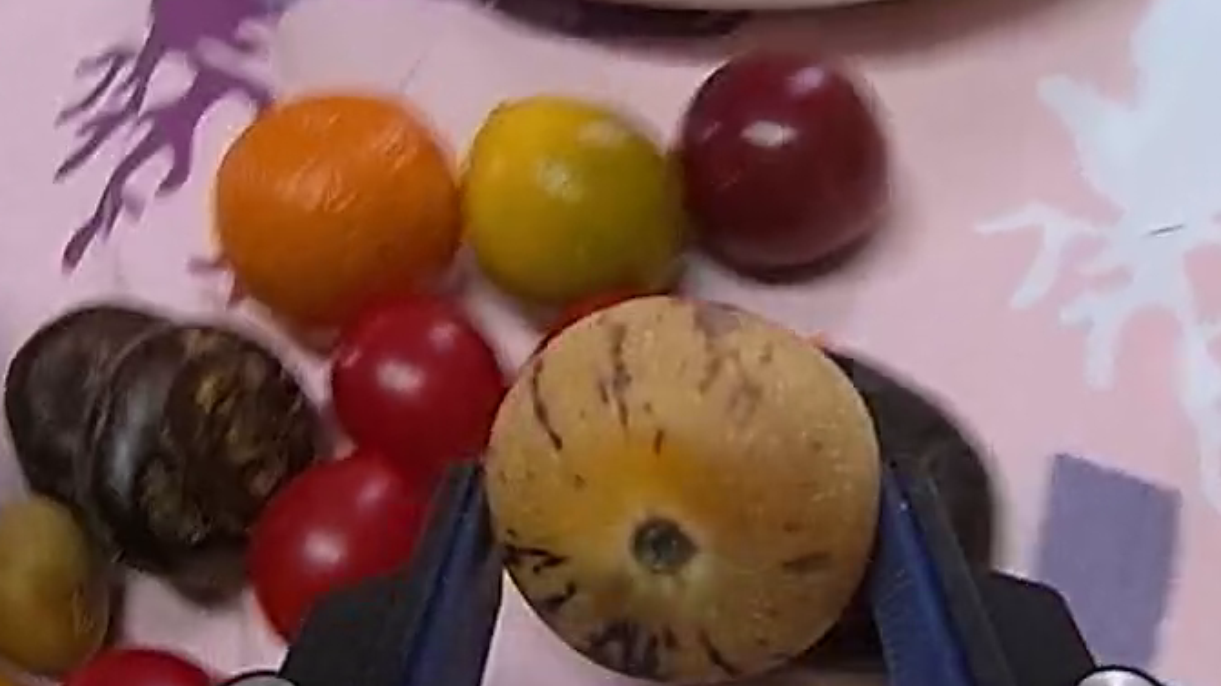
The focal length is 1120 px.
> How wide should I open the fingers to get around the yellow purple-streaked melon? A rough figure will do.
Approximately 0.04 metres.
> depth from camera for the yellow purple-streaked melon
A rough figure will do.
Approximately 0.10 metres.
